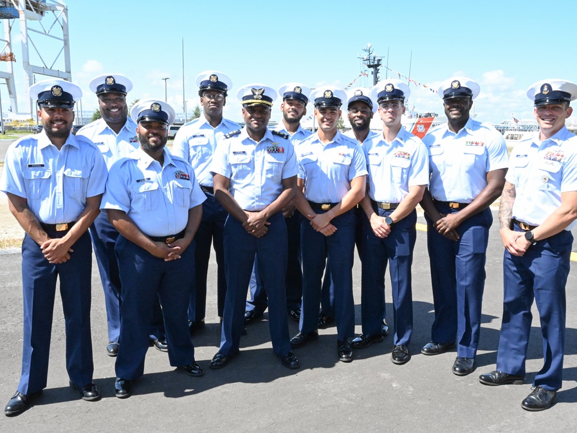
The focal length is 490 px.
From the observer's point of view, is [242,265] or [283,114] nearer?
[242,265]

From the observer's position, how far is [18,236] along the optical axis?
26.3 ft

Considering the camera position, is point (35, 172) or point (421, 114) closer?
point (35, 172)

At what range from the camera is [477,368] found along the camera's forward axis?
3.86 m

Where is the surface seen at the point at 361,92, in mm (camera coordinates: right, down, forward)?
(679, -1144, 4523)

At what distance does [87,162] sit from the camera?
335 centimetres

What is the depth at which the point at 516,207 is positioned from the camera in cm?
351

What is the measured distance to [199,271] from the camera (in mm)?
4642

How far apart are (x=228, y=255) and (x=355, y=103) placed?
1.77 meters

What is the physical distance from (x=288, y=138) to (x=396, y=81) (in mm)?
1109

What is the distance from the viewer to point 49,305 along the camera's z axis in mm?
3355

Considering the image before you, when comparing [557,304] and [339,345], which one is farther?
[339,345]

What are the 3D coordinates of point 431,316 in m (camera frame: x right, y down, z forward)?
(1.47, 1.02, 5.01)

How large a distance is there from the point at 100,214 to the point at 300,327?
2.00 metres

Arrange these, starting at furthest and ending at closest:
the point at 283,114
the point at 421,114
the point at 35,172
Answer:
the point at 421,114 → the point at 283,114 → the point at 35,172

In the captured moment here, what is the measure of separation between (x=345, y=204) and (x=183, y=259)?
1.39 metres

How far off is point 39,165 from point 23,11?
70619 millimetres

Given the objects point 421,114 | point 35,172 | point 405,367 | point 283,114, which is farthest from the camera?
point 421,114

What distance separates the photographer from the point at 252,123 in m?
3.92

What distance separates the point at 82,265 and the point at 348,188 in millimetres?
2169

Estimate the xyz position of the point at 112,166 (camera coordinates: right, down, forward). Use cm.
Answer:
(-124, -35, 346)

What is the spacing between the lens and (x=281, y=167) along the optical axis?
395cm

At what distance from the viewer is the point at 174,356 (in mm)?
3766
